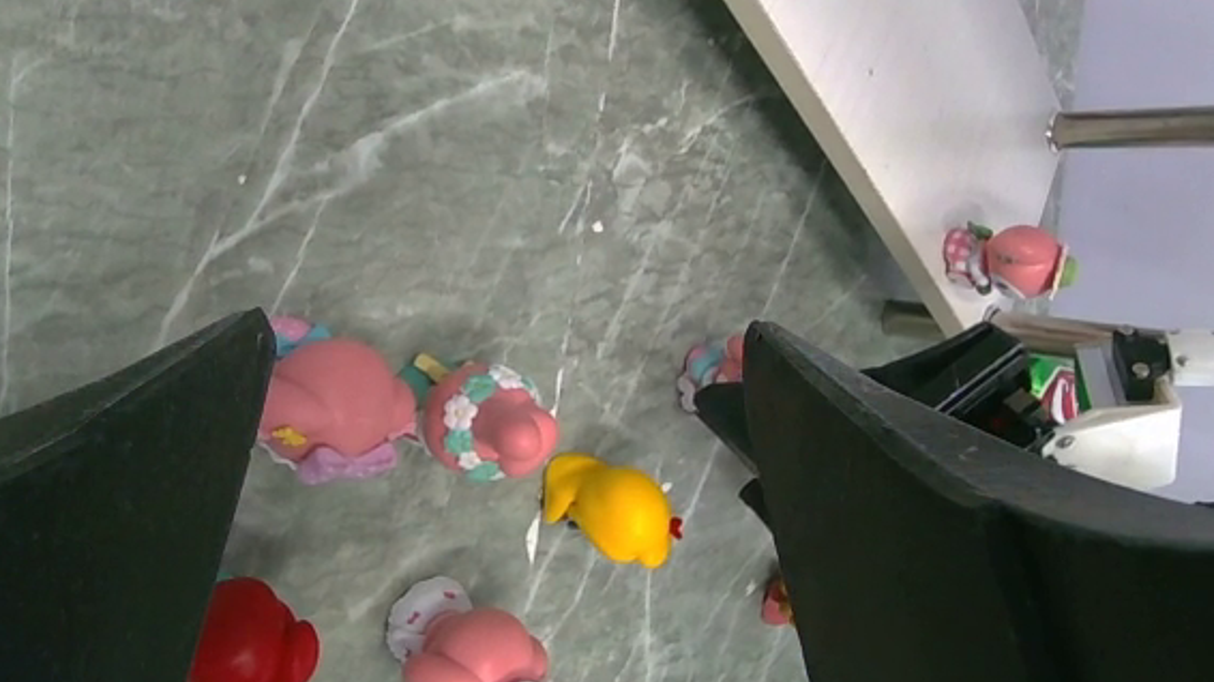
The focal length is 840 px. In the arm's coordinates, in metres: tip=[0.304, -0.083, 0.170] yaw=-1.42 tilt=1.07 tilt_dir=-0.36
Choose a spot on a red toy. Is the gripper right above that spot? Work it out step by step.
Red toy: at (260, 653)
Going straight down, the gripper lands at: (193, 284)
Gap right in the picture: about 0.003 m
Gap up in the picture: about -0.104 m
Picture right, in the arm's axes = (cos(yaw), sin(yaw)) = (cos(-1.42), sin(-1.42)) = (0.150, -0.989)
Picture up, in the arm's axes = (-sin(yaw), cos(yaw)) = (0.989, 0.150)
Move = gap right * picture right + gap up * picture up = 0.003 * (0.150, -0.989) + (-0.104) * (0.989, 0.150) = (-0.102, -0.019) m
Goal = tip + move = (0.304, -0.083) + (-0.102, -0.019) = (0.202, -0.102) m
Length of the move = sqrt((-0.102)^2 + (-0.019)^2) = 0.104 m
Lined up (within 0.02 m)? 0.104 >= 0.02, so no
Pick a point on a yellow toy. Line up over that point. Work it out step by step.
Yellow toy: at (620, 509)
Going straight down, the gripper lands at: (193, 284)
Gap right in the picture: about 0.155 m
Gap up in the picture: about -0.094 m
Picture right, in the arm's axes = (cos(yaw), sin(yaw)) = (cos(-1.42), sin(-1.42)) = (0.150, -0.989)
Picture up, in the arm's axes = (-sin(yaw), cos(yaw)) = (0.989, 0.150)
Move = gap right * picture right + gap up * picture up = 0.155 * (0.150, -0.989) + (-0.094) * (0.989, 0.150) = (-0.070, -0.167) m
Goal = tip + move = (0.304, -0.083) + (-0.070, -0.167) = (0.234, -0.250) m
Length of the move = sqrt((-0.070)^2 + (-0.167)^2) = 0.181 m
Lined up to begin with (within 0.02 m)? 0.181 >= 0.02, so no
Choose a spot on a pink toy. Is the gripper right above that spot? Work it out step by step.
Pink toy: at (475, 663)
Going straight down, the gripper lands at: (193, 284)
Gap right in the picture: about 0.080 m
Gap up in the picture: about -0.132 m
Picture right, in the arm's axes = (cos(yaw), sin(yaw)) = (cos(-1.42), sin(-1.42)) = (0.150, -0.989)
Picture up, in the arm's axes = (-sin(yaw), cos(yaw)) = (0.989, 0.150)
Move = gap right * picture right + gap up * picture up = 0.080 * (0.150, -0.989) + (-0.132) * (0.989, 0.150) = (-0.119, -0.099) m
Goal = tip + move = (0.304, -0.083) + (-0.119, -0.099) = (0.185, -0.182) m
Length of the move = sqrt((-0.119)^2 + (-0.099)^2) = 0.155 m
Lined up (within 0.02 m)? 0.155 >= 0.02, so no
